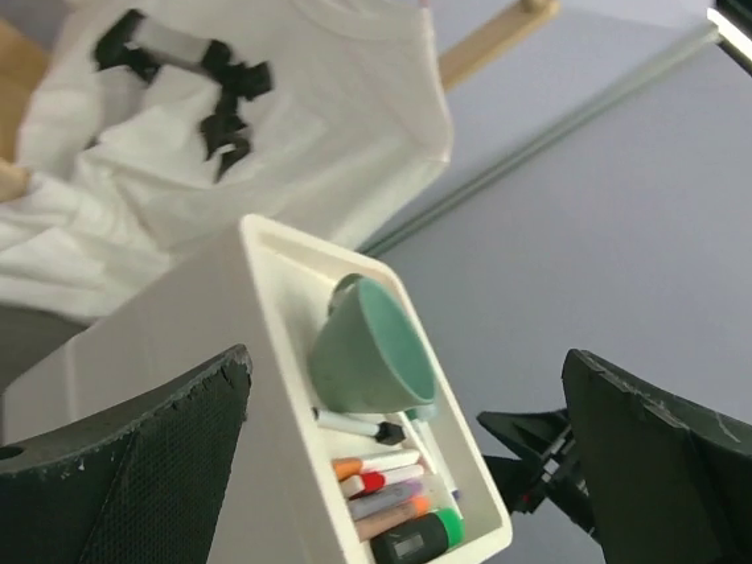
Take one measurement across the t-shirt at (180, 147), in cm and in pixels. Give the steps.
Physical size ≈ 43.3 cm
Edges: (19, 147), (450, 147)
Size in pixels = 450 - 19 = 431 px
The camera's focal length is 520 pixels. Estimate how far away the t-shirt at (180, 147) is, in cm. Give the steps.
Depth = focal length × physical size / size in pixels = 520 × 43.3 / 431 = 52.2 cm
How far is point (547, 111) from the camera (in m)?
1.06
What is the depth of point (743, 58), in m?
0.99
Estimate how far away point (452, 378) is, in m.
1.05
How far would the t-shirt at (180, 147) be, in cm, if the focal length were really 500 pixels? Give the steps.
Depth = focal length × physical size / size in pixels = 500 × 43.3 / 431 = 50.2 cm
